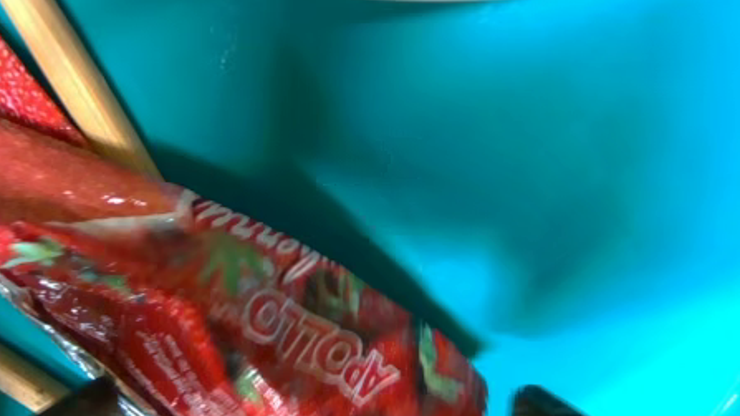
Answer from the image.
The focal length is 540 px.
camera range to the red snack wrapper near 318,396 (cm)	8.6
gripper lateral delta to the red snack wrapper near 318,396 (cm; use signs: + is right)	0.1
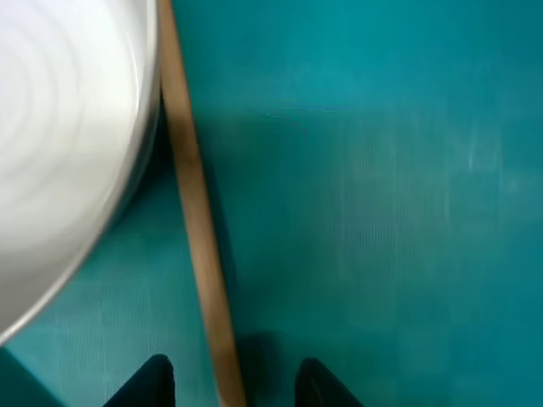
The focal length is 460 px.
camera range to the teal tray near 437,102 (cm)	11.0
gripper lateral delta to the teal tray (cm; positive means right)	5.0
